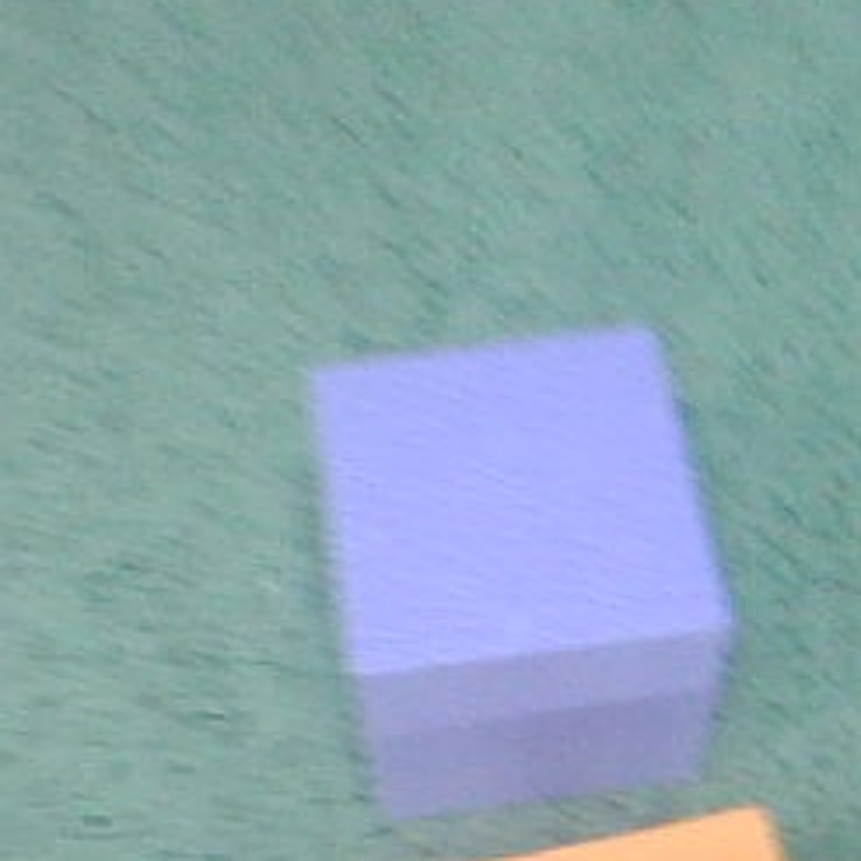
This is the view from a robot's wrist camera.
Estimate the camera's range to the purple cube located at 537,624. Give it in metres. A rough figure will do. 0.27
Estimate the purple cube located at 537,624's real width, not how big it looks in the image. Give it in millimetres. 61
